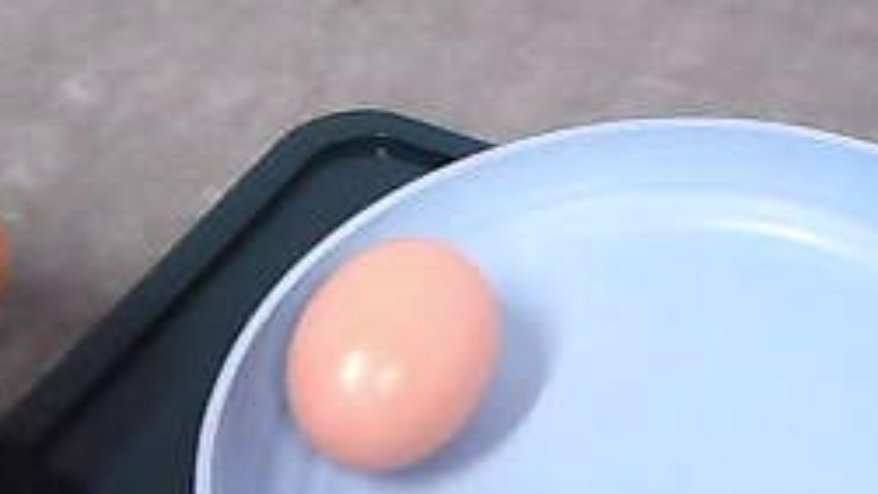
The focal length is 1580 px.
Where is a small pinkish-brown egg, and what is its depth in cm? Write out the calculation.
Location: (390, 355)
Edges: (339, 461), (447, 245)
Size in the image = √((447 - 339)² + (461 - 245)²) = 241 px
Real size ≈ 5.3 cm
Distance = focal length × real size / size in the image = 1580 × 5.3 / 241 = 34.7 cm
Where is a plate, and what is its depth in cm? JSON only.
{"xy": [820, 408], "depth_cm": 35.7}
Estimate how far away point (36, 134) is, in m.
0.459
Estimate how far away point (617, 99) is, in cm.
45.9
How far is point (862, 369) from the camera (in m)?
0.363
